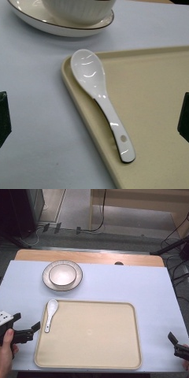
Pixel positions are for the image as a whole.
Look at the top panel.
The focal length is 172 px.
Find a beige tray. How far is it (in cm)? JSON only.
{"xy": [165, 86], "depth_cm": 24.4}
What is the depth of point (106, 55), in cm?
24.4
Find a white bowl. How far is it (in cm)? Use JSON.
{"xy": [79, 8], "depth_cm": 21.7}
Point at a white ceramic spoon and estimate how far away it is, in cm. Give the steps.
Position in the image: (102, 94)
Edges: (78, 50), (133, 160)
Size in pixels = √((133 - 78)² + (160 - 50)²) = 123 px
Actual size ≈ 13.6 cm
Distance from the camera = focal length · actual size / size in pixels = 172 · 13.6 / 123 = 19.0 cm
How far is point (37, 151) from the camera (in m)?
0.147
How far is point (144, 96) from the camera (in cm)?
21.9
